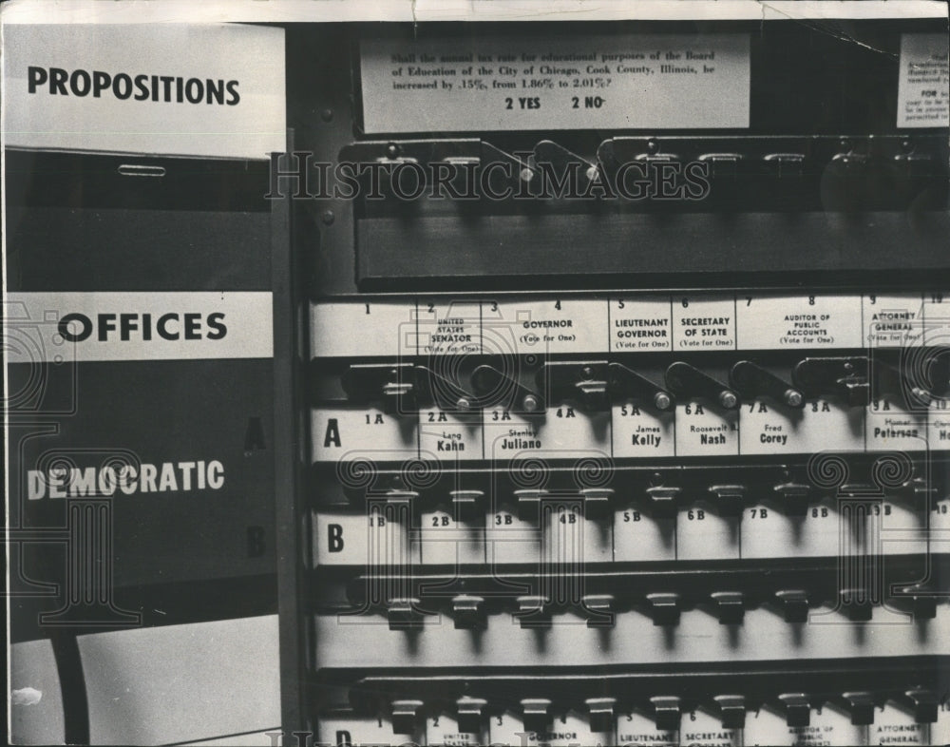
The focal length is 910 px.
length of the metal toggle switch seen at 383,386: 3 centimetres.
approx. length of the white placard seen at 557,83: 15 centimetres.
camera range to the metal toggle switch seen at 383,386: 36 centimetres.
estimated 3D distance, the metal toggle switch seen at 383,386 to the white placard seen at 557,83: 14 centimetres.
